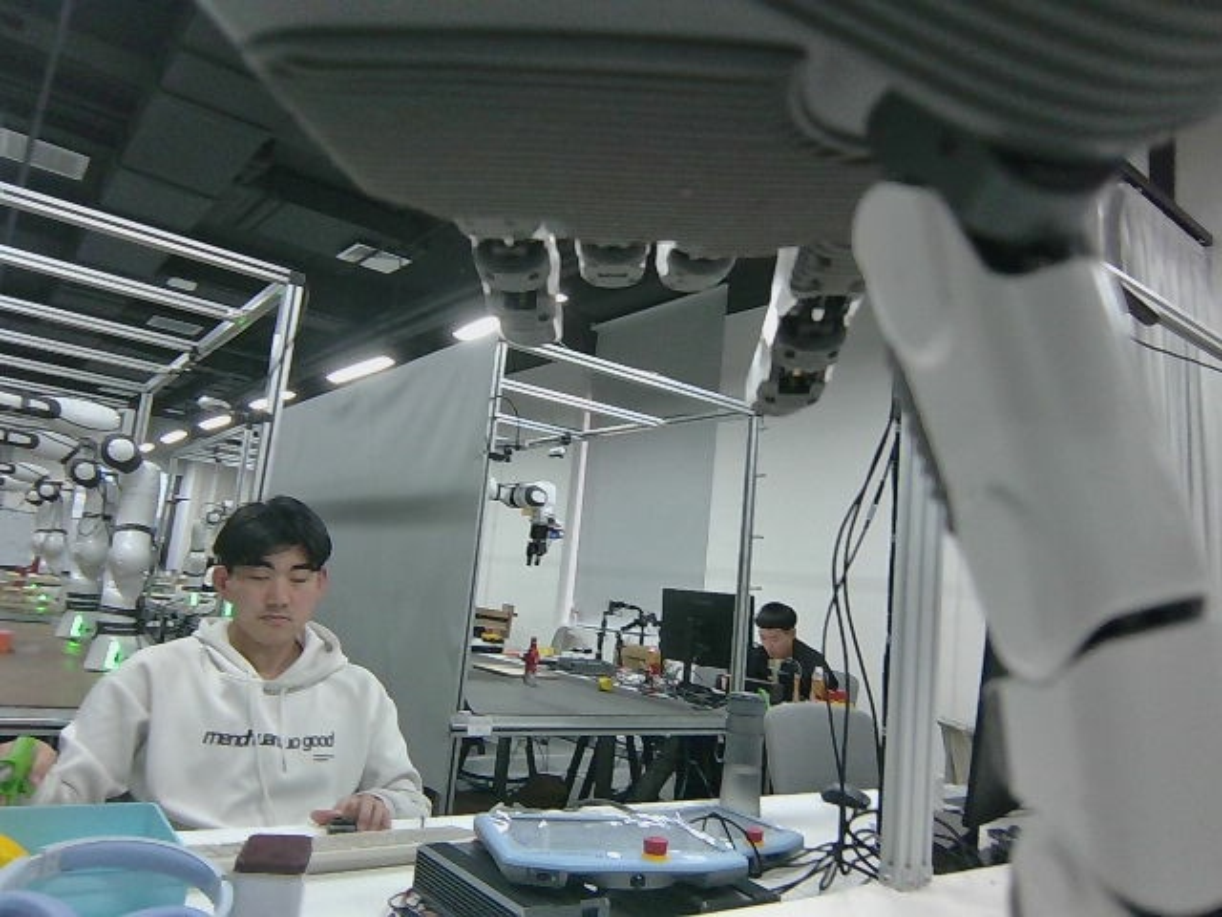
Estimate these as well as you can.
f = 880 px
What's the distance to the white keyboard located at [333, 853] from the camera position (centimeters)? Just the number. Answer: 115.6
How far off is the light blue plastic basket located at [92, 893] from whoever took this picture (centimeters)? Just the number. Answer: 74.8
